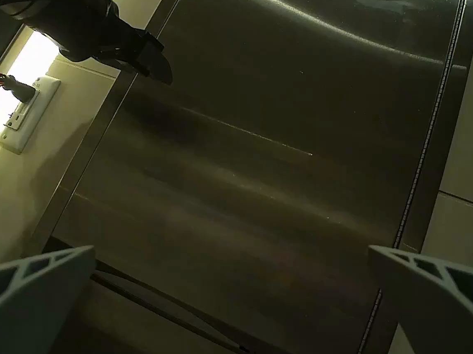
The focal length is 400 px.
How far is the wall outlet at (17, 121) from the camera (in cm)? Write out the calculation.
Real size ≈ 12.0 cm
Edge pixels: (3, 147), (44, 75)
Size in the image = √((44 − 3)² + (147 − 75)²) = 83 px
Distance = focal length × real size / size in the image = 400 × 12.0 / 83 = 57.8 cm
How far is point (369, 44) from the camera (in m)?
0.517
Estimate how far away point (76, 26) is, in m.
0.389
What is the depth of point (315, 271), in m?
0.435
